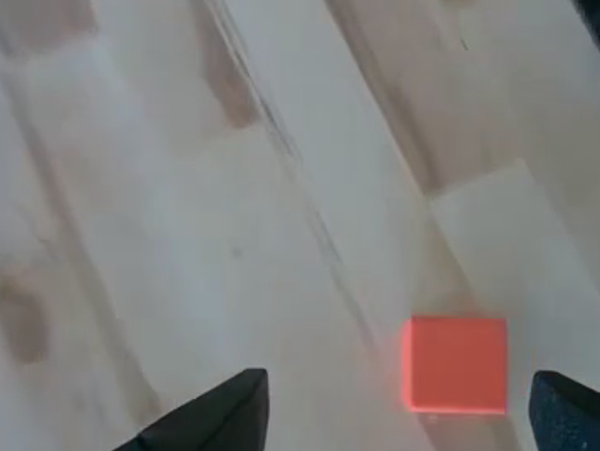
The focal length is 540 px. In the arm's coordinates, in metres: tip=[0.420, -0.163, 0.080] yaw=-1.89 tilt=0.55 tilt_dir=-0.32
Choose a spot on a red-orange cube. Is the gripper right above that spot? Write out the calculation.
Red-orange cube: at (458, 364)
Spot straight below the gripper: (391, 406)
Error right in the picture ~ 0.019 m
Error up in the picture ~ 0.013 m
Picture right, in the arm's axes = (cos(yaw), sin(yaw)) = (cos(-1.89), sin(-1.89)) = (-0.314, -0.949)
Picture up, in the arm's axes = (-sin(yaw), cos(yaw)) = (0.949, -0.314)
Move = error right * picture right + error up * picture up = 0.019 * (-0.314, -0.949) + 0.013 * (0.949, -0.314) = (0.006, -0.022) m
Goal = tip + move = (0.420, -0.163) + (0.006, -0.022) = (0.426, -0.185) m
Length of the move = sqrt(0.006**2 + (-0.022)**2) = 0.023 m
Lined up (within 0.02 m)? 0.023 >= 0.02, so no
